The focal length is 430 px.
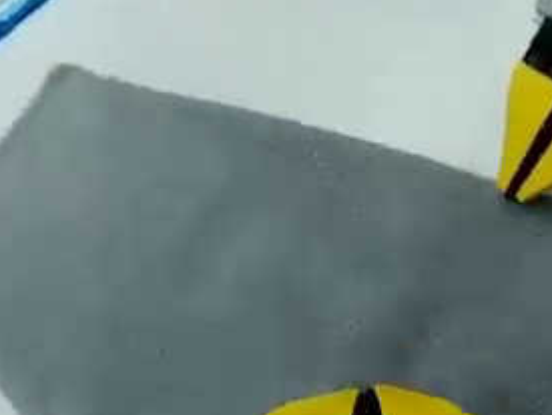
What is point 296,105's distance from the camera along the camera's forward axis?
0.232 m

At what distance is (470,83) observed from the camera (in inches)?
8.59

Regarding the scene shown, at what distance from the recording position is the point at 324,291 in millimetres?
154

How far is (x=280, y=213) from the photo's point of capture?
18.1 centimetres

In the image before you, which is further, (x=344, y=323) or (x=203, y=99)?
(x=203, y=99)

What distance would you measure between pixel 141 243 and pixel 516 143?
164 mm

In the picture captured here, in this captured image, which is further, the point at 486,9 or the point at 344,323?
the point at 486,9

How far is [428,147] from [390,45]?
0.098m

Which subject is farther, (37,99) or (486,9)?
(37,99)

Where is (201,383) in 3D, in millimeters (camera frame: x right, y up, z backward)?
(-29, -62, -142)

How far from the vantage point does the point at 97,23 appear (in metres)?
0.385

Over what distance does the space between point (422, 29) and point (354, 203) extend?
0.536 ft

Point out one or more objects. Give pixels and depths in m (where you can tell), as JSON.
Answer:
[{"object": "white table", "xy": [418, 9], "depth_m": 0.282}, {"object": "blue packet", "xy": [7, 13]}, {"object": "grey towel", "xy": [257, 269], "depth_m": 0.166}]

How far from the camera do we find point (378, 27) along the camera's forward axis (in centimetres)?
27.1

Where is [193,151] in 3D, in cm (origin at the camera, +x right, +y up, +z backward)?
(-4.4, 2.8, -21.8)

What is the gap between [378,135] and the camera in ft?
0.673

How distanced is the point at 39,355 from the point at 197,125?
0.145 metres

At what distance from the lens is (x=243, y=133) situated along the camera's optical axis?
21.8 cm
